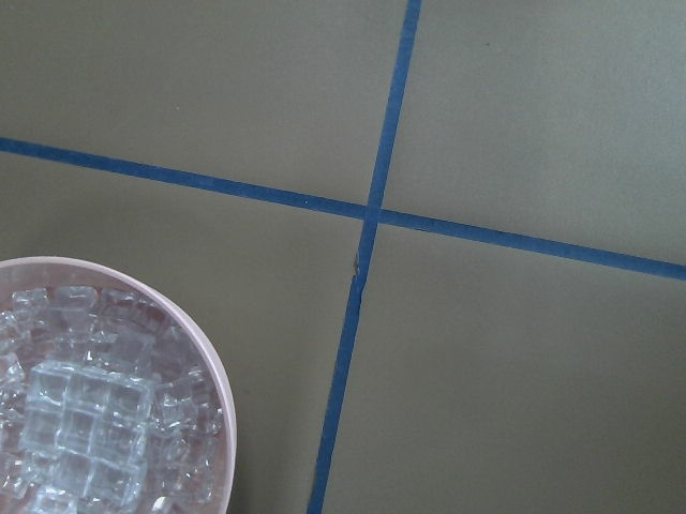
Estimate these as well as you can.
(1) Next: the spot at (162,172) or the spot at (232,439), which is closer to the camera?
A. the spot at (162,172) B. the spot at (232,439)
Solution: B. the spot at (232,439)
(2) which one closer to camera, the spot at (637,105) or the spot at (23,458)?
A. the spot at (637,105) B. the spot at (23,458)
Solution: B. the spot at (23,458)
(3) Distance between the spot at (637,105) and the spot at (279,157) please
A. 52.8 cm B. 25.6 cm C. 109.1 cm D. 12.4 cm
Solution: B. 25.6 cm
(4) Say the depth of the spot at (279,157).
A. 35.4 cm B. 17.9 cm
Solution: A. 35.4 cm
